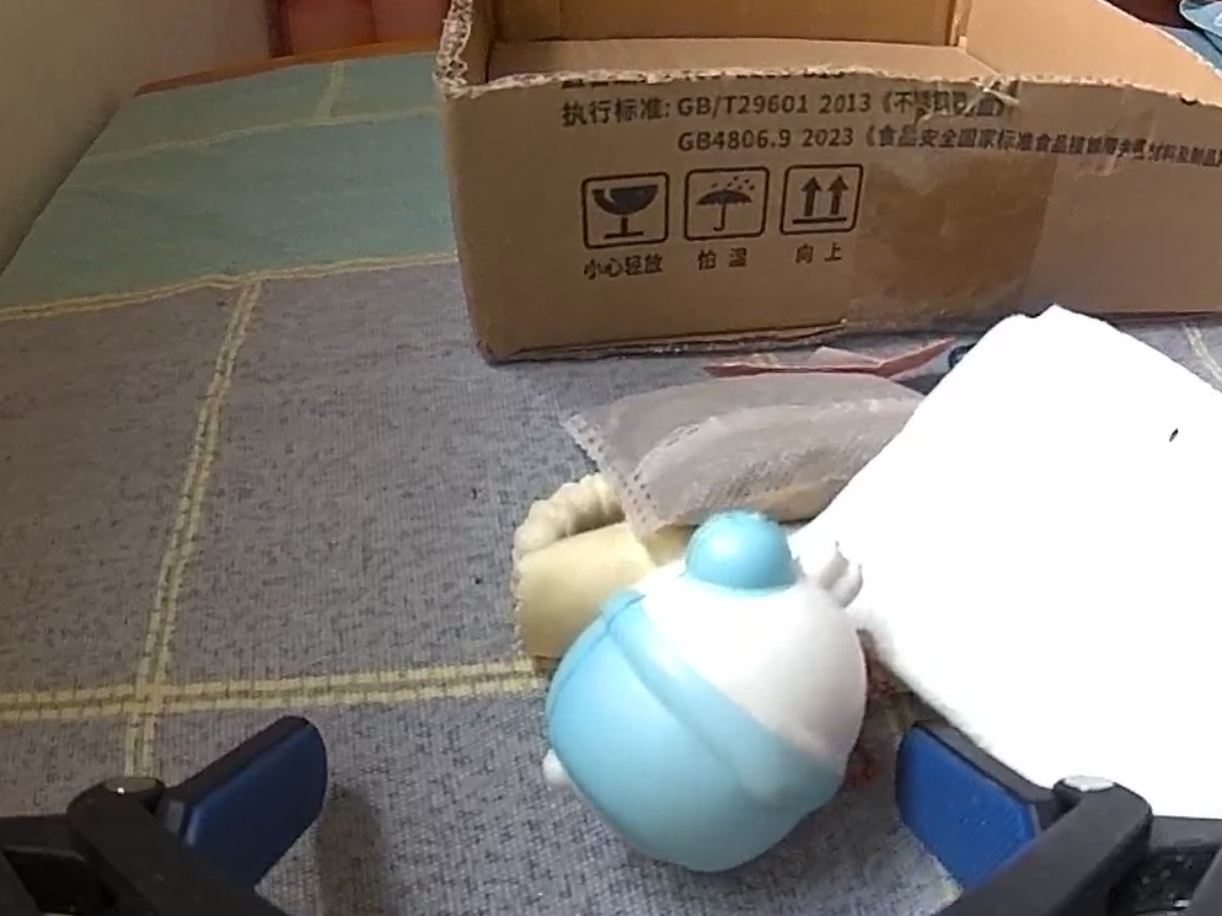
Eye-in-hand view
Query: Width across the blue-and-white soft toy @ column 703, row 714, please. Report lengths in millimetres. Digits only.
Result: 43
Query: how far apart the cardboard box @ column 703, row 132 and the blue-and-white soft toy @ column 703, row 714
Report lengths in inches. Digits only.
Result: 5.3
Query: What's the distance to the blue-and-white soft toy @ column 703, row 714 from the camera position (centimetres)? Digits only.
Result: 11.7
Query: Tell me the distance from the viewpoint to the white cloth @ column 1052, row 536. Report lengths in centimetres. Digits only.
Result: 15.5
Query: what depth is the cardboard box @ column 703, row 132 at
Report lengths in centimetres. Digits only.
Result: 19.1
